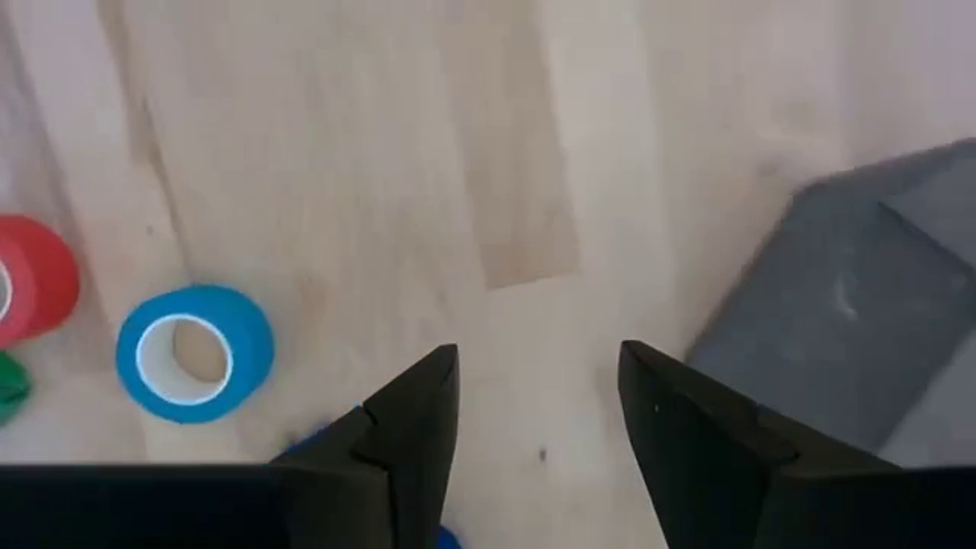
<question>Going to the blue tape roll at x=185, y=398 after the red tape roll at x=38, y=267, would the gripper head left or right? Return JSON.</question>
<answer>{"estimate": "right"}</answer>
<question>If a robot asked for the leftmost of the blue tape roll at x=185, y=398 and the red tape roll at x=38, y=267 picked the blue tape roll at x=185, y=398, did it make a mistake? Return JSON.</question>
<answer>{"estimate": "yes"}</answer>
